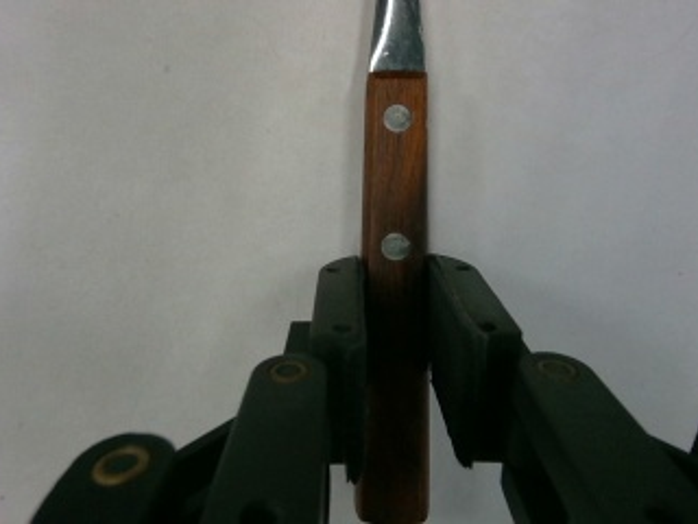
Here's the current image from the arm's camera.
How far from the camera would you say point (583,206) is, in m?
Roughly 0.108 meters.
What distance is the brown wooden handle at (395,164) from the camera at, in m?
Roughly 0.090 meters.
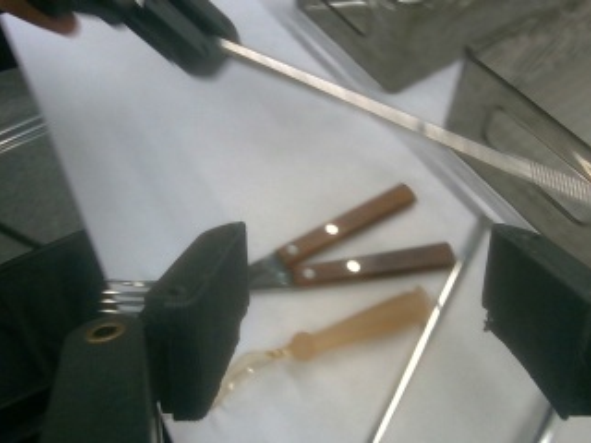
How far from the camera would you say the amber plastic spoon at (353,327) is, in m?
Roughly 0.214 meters.
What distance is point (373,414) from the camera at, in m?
Roughly 0.205 meters.
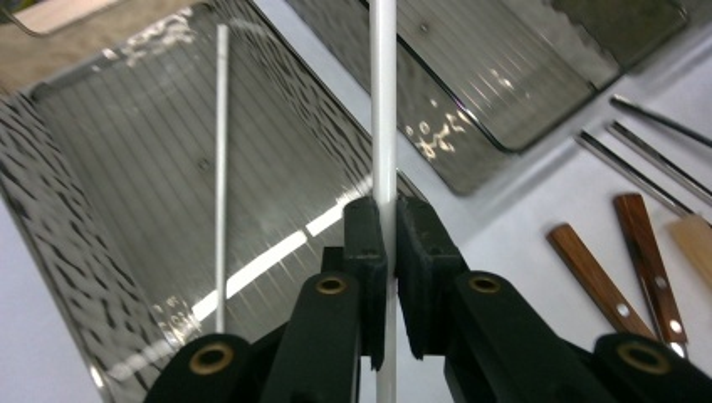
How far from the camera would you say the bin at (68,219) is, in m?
Roughly 0.201 meters.
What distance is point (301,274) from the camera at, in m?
Roughly 0.232 meters.
